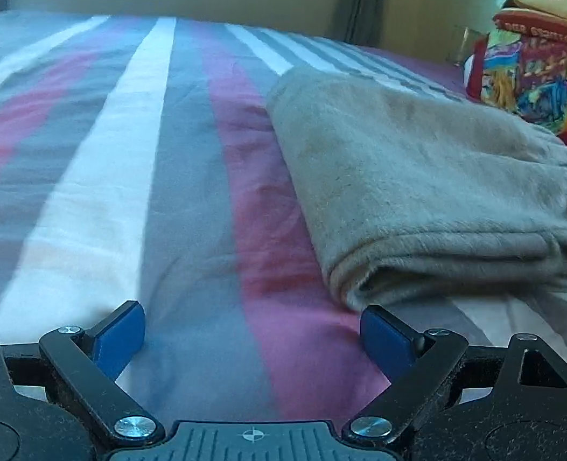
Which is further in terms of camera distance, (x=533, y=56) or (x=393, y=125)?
(x=533, y=56)

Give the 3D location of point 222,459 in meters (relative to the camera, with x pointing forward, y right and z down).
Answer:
(0.055, -0.009, 0.036)

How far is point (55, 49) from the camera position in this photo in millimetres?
475

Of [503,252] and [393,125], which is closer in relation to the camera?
[503,252]

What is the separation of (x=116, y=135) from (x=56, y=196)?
0.088 metres

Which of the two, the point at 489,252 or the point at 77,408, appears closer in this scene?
the point at 77,408

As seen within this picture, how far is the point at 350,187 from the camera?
0.170 meters

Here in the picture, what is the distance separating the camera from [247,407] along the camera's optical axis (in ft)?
0.376

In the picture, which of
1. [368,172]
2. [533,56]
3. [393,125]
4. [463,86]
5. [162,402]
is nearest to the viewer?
[162,402]

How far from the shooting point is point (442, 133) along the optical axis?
25.8 cm

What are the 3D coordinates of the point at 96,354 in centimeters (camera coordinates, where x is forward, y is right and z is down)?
(9.6, -4.9, 3.4)

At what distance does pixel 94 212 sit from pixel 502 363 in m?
0.176

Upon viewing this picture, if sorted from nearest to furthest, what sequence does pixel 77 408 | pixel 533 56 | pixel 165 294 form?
pixel 77 408
pixel 165 294
pixel 533 56

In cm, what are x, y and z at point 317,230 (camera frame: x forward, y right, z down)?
(17.4, 1.5, 0.0)

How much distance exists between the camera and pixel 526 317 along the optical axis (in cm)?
16.6

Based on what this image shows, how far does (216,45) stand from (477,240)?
0.629 m

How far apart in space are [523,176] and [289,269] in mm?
176

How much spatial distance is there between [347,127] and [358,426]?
176 mm

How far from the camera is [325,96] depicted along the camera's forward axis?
248 millimetres

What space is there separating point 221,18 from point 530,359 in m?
1.917

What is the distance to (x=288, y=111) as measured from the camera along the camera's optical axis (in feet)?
0.856

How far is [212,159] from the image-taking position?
250 mm

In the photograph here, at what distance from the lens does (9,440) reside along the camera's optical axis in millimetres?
49
